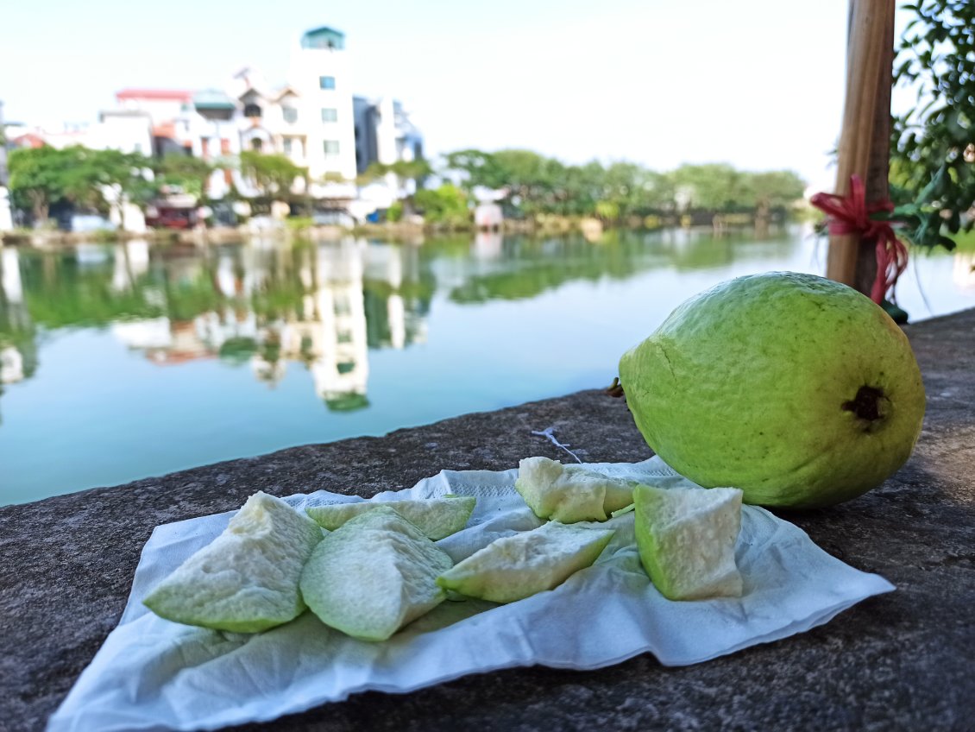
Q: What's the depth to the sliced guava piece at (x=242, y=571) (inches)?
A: 11.1 inches
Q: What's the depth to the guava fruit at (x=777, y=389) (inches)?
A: 11.3 inches
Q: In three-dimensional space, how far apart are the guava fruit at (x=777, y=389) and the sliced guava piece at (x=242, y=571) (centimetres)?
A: 16.8 centimetres
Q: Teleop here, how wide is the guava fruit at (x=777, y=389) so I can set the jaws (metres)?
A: 0.093 metres
